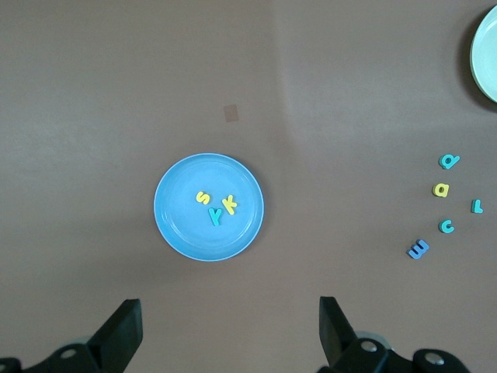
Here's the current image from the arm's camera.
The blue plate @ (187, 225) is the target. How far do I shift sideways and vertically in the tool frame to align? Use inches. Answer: The sideways and vertical offset from the gripper's axis to the blue plate @ (187, 225) is 4.3 in to the left and 1.5 in down.
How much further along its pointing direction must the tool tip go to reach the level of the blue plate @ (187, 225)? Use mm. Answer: Roughly 395 mm ahead of the tips.
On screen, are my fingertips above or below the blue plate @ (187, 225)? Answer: The fingertips appear below the blue plate @ (187, 225) in the image.
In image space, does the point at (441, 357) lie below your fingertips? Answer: Yes.
